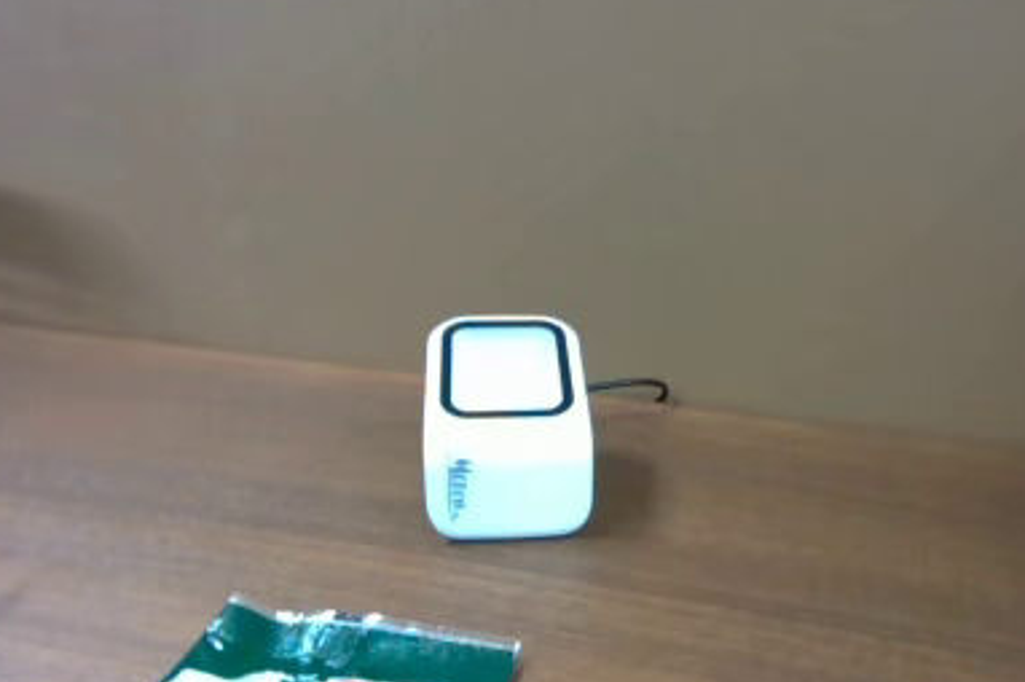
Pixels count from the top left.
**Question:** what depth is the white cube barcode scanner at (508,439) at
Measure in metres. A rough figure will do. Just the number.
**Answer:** 0.45

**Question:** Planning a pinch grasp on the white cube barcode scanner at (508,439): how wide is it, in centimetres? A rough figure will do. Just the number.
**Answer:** 9

